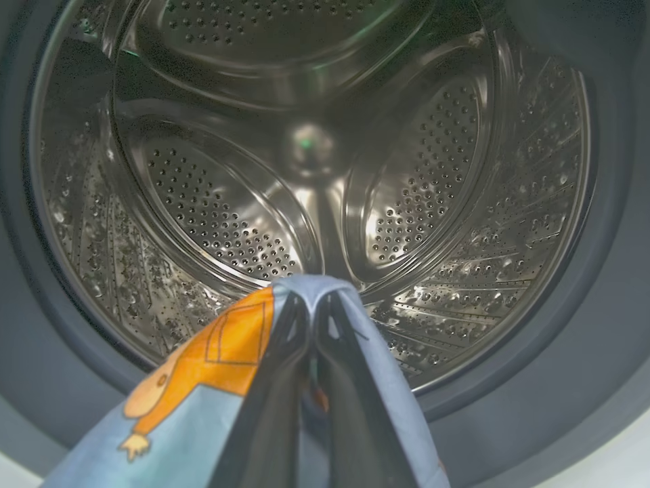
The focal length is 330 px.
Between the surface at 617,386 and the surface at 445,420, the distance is 9.6 centimeters.
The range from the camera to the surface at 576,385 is 15.9 centimeters.
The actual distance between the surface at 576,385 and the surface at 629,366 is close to 2.4 centimeters.
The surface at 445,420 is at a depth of 21.3 centimeters.
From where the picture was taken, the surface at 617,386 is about 15.2 centimeters away.
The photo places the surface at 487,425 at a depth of 19.4 centimeters.
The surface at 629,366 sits 14.6 centimeters from the camera.
